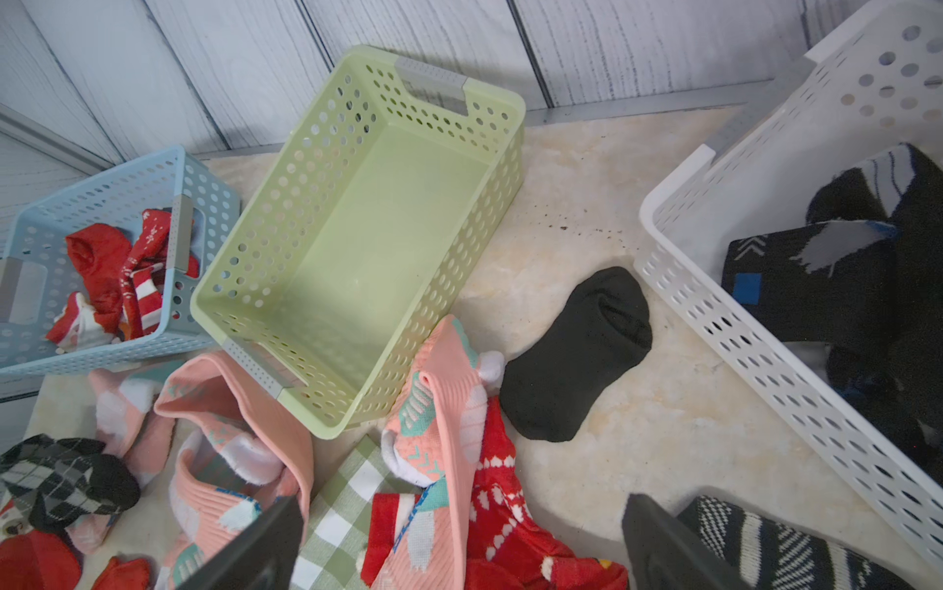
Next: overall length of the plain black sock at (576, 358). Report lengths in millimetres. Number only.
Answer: 149
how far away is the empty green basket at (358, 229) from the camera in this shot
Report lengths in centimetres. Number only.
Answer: 37.2
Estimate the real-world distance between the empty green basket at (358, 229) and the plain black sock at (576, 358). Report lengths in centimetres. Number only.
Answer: 26.4
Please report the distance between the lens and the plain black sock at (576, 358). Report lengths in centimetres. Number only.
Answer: 27.7
